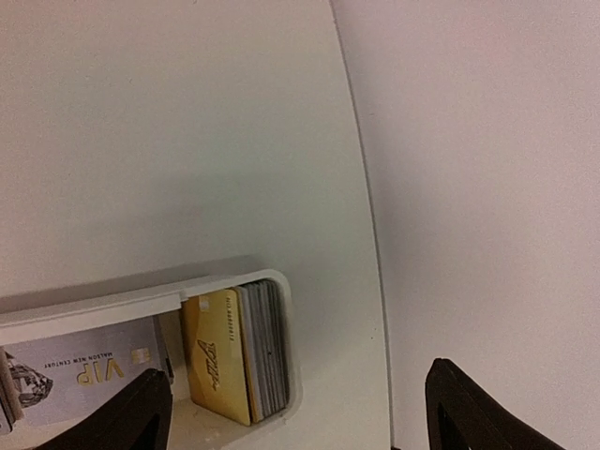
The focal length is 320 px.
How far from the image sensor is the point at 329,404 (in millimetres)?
299

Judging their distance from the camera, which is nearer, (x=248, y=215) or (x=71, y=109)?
(x=71, y=109)

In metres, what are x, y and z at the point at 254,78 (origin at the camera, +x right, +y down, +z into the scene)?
(-0.034, -0.130, 0.264)

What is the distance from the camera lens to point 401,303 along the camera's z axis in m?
0.39

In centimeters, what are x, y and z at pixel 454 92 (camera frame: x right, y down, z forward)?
(17.2, -14.3, 29.6)

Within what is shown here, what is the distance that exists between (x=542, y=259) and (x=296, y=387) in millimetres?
267

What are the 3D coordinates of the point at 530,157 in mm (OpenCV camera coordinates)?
(232, -67, 253)

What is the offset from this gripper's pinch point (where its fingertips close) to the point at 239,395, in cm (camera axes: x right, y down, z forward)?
(-3.2, 4.9, 7.9)

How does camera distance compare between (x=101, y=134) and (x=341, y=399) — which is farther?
(x=341, y=399)

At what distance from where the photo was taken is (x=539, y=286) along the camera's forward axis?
0.26m

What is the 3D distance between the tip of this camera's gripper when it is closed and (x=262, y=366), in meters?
0.10

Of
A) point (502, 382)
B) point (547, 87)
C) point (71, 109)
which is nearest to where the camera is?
point (71, 109)

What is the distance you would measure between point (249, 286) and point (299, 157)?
155 mm

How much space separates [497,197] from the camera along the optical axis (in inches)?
11.23

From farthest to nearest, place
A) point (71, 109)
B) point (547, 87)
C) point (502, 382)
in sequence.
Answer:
1. point (502, 382)
2. point (547, 87)
3. point (71, 109)

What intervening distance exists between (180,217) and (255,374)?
0.11 meters

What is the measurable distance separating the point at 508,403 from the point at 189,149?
43.8 cm

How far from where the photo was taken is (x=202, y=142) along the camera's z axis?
0.23 m

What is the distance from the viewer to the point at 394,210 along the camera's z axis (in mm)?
377

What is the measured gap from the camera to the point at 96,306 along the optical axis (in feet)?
0.41

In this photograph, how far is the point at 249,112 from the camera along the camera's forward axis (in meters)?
0.26

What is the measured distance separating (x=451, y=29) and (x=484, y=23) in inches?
1.53

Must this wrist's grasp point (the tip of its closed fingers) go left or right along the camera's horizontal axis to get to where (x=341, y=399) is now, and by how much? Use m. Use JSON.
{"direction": "right", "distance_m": 0.053}

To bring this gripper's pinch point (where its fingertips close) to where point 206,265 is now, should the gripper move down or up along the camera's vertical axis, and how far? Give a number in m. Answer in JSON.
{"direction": "up", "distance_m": 0.024}

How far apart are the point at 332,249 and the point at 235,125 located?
0.495 ft

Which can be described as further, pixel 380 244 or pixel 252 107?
pixel 380 244

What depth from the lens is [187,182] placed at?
0.708 ft
